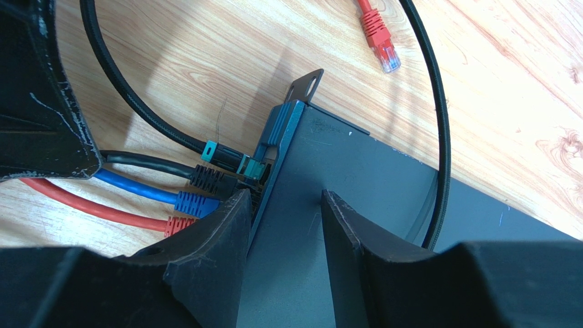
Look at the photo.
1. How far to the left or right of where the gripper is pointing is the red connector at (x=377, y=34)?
Right: 5.8 centimetres
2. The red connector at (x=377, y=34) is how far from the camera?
18.8 centimetres
